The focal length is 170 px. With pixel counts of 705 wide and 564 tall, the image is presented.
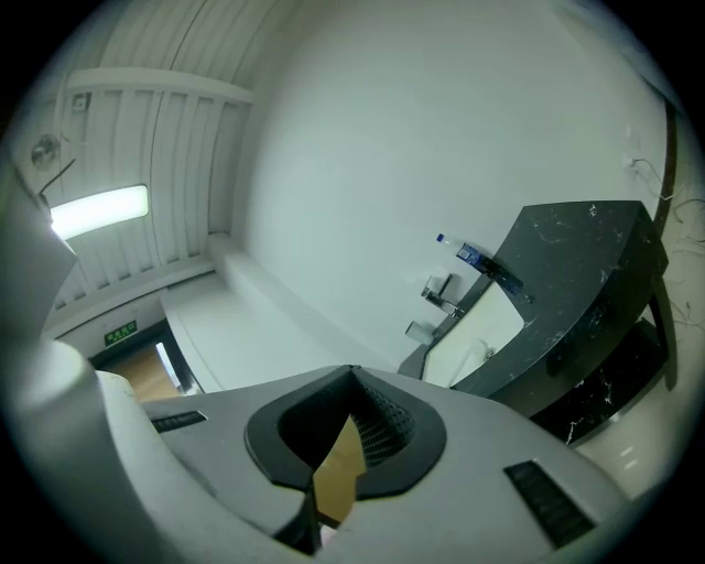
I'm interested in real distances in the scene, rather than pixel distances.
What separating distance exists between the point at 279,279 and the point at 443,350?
4.421 ft

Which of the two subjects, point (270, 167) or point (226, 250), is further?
point (226, 250)

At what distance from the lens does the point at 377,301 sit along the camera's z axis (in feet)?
3.33

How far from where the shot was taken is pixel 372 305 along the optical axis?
1040mm

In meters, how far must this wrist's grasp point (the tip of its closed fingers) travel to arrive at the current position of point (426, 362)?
0.82

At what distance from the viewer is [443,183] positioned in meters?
0.65

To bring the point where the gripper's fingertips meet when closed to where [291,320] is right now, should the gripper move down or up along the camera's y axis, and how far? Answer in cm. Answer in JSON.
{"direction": "down", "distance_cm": 21.9}

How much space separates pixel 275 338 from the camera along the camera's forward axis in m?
1.34

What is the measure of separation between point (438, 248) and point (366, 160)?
0.60 meters

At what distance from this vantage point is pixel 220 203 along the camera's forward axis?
1.54 meters

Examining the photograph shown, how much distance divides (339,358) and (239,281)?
1.14 m

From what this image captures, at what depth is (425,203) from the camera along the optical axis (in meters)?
0.72

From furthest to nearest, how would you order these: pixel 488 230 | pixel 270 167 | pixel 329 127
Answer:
1. pixel 270 167
2. pixel 329 127
3. pixel 488 230

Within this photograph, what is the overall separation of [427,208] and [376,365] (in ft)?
3.25

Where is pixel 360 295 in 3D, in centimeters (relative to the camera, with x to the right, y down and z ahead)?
(5.0, 9.0, 106.1)

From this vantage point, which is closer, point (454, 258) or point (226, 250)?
point (454, 258)

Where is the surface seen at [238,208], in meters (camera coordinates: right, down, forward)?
(-1.197, -0.764, 1.461)

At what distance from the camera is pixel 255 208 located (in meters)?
1.32

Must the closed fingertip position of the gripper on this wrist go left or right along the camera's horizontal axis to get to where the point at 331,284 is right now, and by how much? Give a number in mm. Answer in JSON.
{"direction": "left", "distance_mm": 146}

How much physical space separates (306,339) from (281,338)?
0.33m

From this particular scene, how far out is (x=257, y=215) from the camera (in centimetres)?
133.1

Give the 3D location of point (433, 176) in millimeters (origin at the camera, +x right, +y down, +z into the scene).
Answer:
(378, -494, 664)

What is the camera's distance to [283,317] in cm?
116.3

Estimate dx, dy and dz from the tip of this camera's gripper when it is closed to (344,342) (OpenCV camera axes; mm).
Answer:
(-54, 369, 1018)

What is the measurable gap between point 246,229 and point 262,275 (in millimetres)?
559

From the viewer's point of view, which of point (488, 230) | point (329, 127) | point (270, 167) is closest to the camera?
point (488, 230)
